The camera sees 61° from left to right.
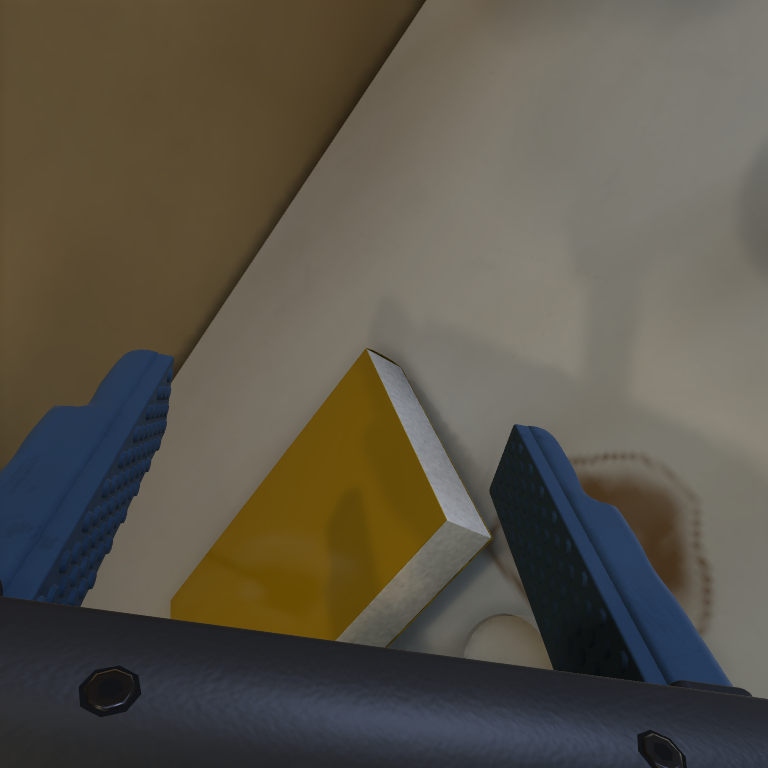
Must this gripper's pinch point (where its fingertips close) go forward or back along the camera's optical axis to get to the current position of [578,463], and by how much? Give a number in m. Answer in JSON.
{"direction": "forward", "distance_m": 0.073}

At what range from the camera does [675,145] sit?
0.236 meters

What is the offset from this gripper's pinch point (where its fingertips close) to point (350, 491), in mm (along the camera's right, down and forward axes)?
(-3, 32, 103)

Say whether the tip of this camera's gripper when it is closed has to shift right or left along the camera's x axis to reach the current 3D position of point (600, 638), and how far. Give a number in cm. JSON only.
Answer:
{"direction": "right", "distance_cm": 4.3}

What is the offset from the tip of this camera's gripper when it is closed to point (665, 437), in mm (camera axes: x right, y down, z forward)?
(99, 7, 55)

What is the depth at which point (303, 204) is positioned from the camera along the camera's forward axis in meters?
0.419

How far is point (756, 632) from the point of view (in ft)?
0.571

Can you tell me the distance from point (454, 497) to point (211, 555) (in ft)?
0.533

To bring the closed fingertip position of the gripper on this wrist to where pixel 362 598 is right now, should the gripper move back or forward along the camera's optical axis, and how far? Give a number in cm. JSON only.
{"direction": "forward", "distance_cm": 7.0}

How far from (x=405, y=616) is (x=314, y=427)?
0.337ft

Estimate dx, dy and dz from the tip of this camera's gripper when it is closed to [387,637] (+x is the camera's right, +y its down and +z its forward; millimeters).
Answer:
(11, 80, 80)

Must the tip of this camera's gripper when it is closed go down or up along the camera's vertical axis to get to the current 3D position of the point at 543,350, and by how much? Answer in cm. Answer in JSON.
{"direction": "up", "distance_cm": 2.3}

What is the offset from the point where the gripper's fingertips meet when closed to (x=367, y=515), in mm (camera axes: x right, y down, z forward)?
(4, 38, 88)

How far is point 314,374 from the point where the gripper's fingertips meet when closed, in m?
0.205

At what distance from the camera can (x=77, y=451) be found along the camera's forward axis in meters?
0.101

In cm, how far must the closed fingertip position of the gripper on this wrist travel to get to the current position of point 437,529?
7.2

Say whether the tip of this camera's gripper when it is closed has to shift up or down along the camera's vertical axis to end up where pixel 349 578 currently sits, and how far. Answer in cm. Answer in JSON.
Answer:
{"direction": "down", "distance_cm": 5.9}

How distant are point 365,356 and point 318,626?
11.5 cm

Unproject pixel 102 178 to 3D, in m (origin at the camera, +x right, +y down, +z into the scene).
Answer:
(-0.169, -0.123, 0.390)

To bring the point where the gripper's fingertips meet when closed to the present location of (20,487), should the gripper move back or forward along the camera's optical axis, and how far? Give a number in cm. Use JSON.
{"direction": "back", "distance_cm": 6.1}
